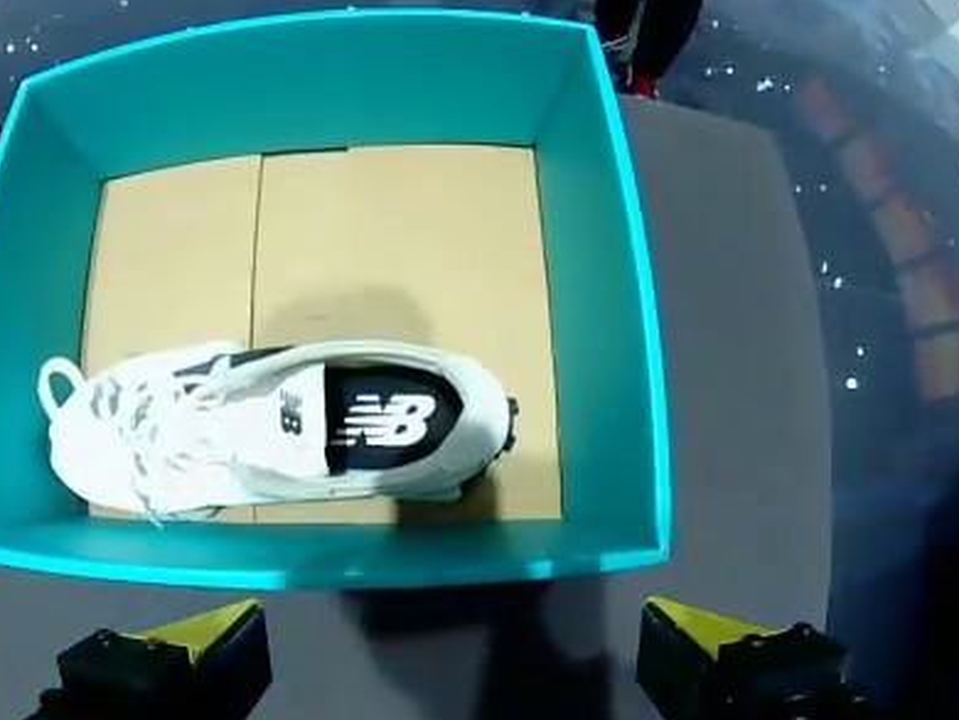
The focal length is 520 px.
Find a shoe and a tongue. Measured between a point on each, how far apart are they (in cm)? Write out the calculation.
Shoe: at (205, 428), depth ≈ 24.0 cm
Tongue: at (286, 423), depth ≈ 24.0 cm
Gap in the image plane ≈ 4.4 cm
Depth gap = 24.0 − 24.0 = 0.0 cm
Straight-line distance = √(gap in the image plane² + depth gap²) = √(4.4² + 0.0²) = 4.4 cm
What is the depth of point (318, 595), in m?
0.334
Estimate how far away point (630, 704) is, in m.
0.353
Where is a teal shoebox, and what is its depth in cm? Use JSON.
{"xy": [384, 77], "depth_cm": 27.8}
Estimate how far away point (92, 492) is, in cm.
26.0
